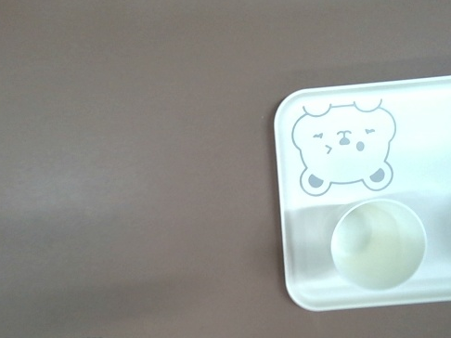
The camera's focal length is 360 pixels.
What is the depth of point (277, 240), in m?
0.375
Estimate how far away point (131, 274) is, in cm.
38.6
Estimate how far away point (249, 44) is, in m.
0.353
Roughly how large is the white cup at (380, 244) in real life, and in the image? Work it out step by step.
True size ≈ 8.7 cm
Edges: (330, 244), (425, 244)
Apparent size = 425 - 330 = 95 px
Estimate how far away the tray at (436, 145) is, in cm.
36.2
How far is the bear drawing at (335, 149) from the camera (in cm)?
36.0
